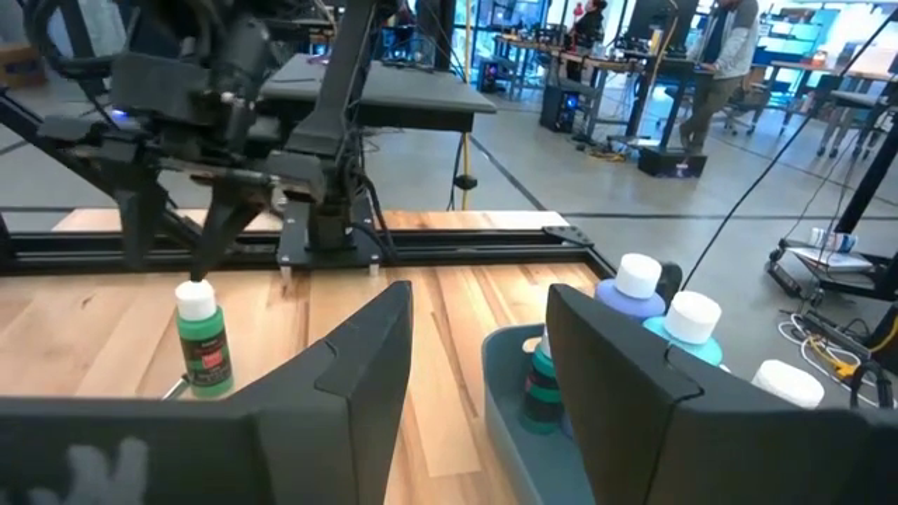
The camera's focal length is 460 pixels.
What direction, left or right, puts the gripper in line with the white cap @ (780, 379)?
Right

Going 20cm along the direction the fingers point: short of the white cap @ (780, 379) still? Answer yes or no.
No

